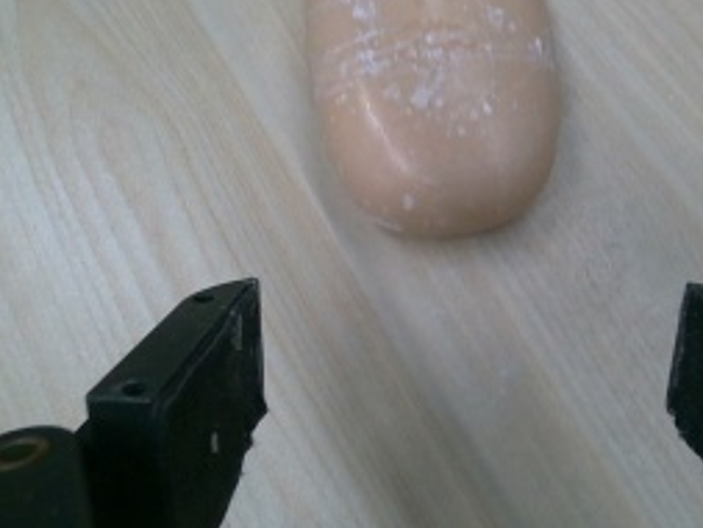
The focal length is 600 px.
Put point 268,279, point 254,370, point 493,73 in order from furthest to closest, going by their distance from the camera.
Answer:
point 268,279 > point 493,73 > point 254,370

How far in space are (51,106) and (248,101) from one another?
53mm

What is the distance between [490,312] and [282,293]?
51mm

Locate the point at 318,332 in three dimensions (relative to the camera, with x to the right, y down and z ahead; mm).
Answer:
(-8, 17, 148)

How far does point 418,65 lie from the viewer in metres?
0.131

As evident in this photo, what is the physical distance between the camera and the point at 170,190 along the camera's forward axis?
6.27 inches

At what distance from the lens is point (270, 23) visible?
0.547ft

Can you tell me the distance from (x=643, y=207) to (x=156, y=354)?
122mm

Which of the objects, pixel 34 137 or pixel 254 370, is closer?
pixel 254 370

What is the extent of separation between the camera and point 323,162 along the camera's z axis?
0.157 meters

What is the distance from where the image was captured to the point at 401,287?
0.148 meters

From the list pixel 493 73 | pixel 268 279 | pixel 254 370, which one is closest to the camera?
pixel 254 370

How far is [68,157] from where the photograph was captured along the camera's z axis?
0.164 metres

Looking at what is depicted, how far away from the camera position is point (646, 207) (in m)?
0.146

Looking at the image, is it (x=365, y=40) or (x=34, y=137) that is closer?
(x=365, y=40)

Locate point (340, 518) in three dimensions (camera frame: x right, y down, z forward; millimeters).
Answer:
(-2, 59, 138)

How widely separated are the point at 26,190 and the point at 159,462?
122 mm

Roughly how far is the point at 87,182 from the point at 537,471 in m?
0.133

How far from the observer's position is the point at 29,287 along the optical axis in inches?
6.20

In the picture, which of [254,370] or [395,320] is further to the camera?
[395,320]

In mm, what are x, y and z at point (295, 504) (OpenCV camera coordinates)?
(-13, 56, 140)

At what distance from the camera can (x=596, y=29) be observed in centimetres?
15.7

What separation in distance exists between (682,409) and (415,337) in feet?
0.222
